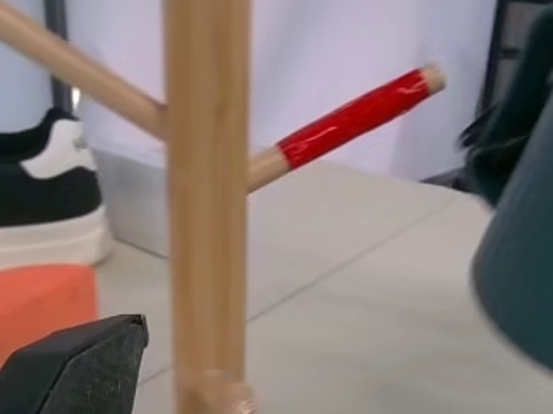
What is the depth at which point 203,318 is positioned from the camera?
0.188 m

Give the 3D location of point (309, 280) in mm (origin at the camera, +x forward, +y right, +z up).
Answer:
(516, 26, -57)

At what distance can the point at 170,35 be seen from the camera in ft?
0.543

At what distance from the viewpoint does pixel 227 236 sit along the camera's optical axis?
18.2 cm

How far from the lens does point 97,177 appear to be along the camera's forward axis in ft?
1.764

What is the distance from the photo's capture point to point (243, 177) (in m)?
0.179

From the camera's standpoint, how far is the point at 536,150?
8.00 inches

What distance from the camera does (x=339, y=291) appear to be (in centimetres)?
50.3

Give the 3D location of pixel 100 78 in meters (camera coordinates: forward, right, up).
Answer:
(0.172, -0.043, 0.031)

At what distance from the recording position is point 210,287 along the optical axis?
0.607ft

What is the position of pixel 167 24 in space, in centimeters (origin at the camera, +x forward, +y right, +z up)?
(16.6, -2.5, 4.2)

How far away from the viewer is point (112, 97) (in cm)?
17.4
